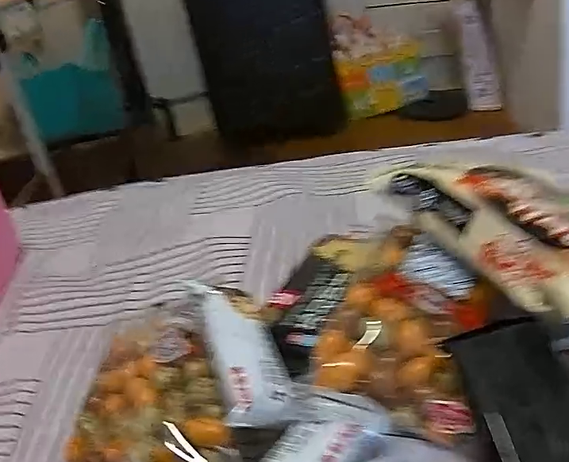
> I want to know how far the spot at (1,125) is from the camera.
151.8 cm
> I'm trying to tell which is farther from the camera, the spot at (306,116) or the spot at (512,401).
the spot at (306,116)
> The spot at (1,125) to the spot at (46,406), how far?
141.1 cm
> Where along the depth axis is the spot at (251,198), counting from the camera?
50.3 cm
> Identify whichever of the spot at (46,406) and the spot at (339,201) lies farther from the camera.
the spot at (339,201)
